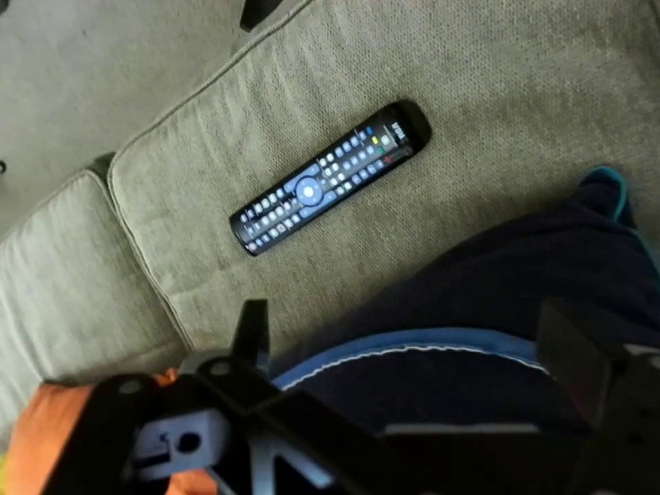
What depth does the camera see the remote seen at (331, 179) at?
17.2 inches.
Compute the norm of the vector from the navy pillow seen at (418, 385) to the seat cushion seen at (521, 103).
9.0 inches.
What distance separates the surface at (26, 471) from the remote seen at (331, 179)?
18.3 inches.
Please tell me whether the seat cushion seen at (521, 103) or the navy pillow seen at (418, 385) is farther from the camera.
The seat cushion.
Note to self: check how much farther the surface at (262, 154) is from the camera than the surface at (422, 74).
2.9 inches.
Give an estimate of the distance between the surface at (357, 160) and the surface at (531, 380).
8.9 inches.
The surface at (201, 143) vs the surface at (357, 160): how much deeper into the scene is the first?
3.5 inches.
Please report the distance between the lens and the surface at (26, 471).
21.3 inches.
